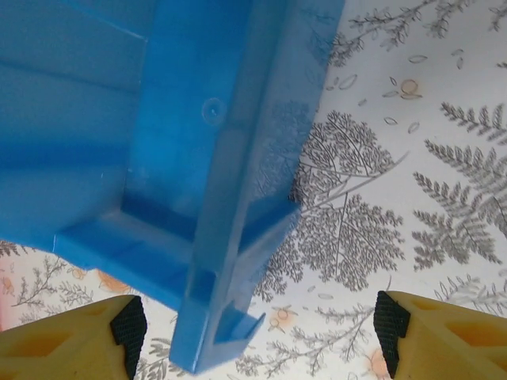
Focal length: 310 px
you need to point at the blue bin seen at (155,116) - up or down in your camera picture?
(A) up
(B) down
(A) up

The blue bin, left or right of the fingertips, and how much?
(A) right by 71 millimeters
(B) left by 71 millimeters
(B) left by 71 millimeters

